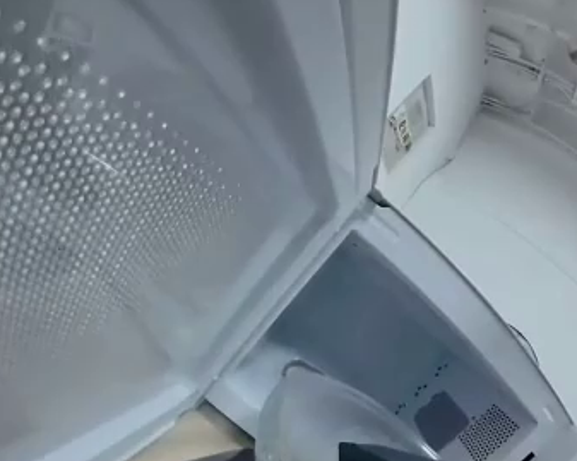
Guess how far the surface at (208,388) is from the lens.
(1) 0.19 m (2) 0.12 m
1
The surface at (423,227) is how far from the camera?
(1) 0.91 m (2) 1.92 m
2
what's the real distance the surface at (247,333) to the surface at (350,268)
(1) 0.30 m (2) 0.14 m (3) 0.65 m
1
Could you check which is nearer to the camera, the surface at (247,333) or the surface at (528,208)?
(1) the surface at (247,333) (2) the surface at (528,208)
1
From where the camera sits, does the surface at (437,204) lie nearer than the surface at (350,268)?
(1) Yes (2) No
2
